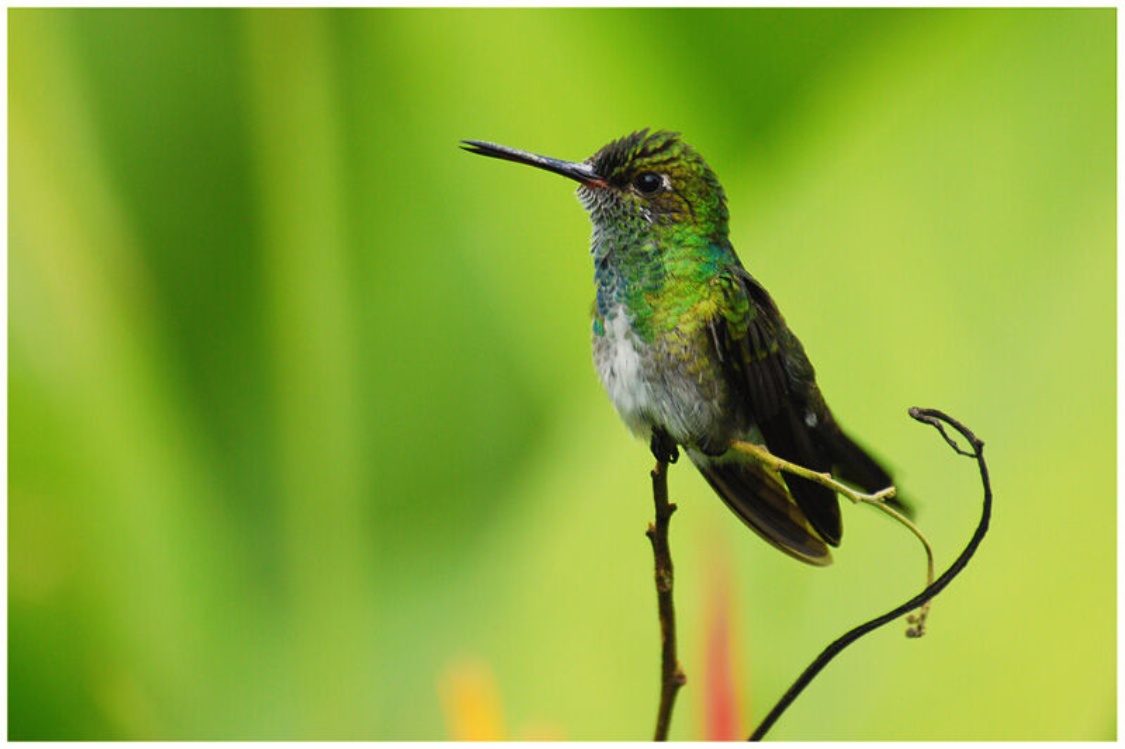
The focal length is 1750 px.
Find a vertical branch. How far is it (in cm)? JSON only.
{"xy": [665, 602], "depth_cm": 27.6}
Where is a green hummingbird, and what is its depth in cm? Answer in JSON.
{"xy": [702, 340], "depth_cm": 31.0}
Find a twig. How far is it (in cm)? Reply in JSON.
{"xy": [921, 596], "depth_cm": 27.6}
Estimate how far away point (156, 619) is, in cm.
39.1
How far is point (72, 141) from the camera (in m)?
0.38
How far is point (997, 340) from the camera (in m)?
0.36
